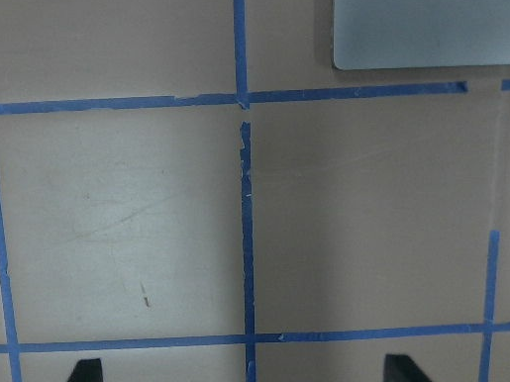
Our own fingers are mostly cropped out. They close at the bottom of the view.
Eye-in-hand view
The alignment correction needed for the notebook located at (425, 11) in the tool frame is 18 centimetres to the right and 20 centimetres up.
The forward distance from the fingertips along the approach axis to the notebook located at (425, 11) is 27 centimetres.
